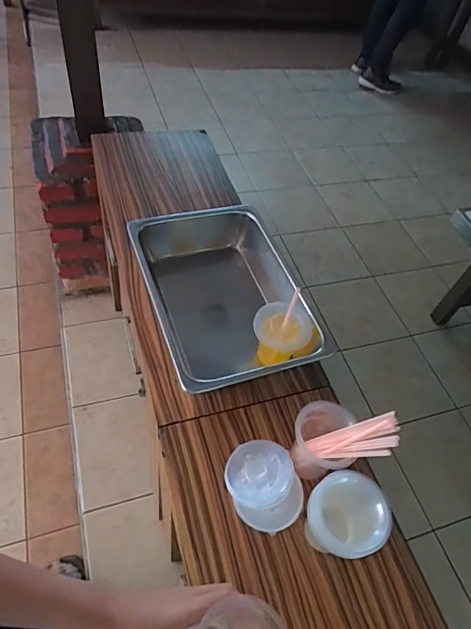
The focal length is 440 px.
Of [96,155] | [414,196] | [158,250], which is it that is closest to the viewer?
[158,250]

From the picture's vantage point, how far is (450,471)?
51.02 inches

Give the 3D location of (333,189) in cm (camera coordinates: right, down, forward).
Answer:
(47.2, -60.3, 211.1)

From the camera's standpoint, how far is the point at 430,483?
126.0cm

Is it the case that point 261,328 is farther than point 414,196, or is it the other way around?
point 414,196

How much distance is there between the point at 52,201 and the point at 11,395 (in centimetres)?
61.5

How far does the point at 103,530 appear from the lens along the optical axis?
108.0cm

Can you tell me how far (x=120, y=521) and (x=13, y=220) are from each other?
3.934 feet

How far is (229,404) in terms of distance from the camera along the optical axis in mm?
696

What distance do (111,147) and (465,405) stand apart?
1.327m

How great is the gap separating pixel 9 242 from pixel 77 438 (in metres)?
0.854

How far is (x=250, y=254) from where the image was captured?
90.1 centimetres

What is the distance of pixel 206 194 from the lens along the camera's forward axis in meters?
1.056

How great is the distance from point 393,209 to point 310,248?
64.6 cm

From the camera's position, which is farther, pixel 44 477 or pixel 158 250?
pixel 44 477

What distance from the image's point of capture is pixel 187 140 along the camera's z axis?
1.099 m

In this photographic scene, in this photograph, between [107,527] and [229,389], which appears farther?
[107,527]

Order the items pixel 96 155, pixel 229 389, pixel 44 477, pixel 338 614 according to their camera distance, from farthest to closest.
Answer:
pixel 44 477 > pixel 96 155 > pixel 229 389 > pixel 338 614

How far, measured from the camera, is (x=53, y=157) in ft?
3.805

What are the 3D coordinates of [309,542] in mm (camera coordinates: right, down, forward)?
(98, 303, 582)

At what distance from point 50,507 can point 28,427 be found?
254mm

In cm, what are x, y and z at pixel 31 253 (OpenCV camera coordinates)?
(-75.2, -22.7, 161.5)

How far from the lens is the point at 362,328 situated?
156.0 centimetres
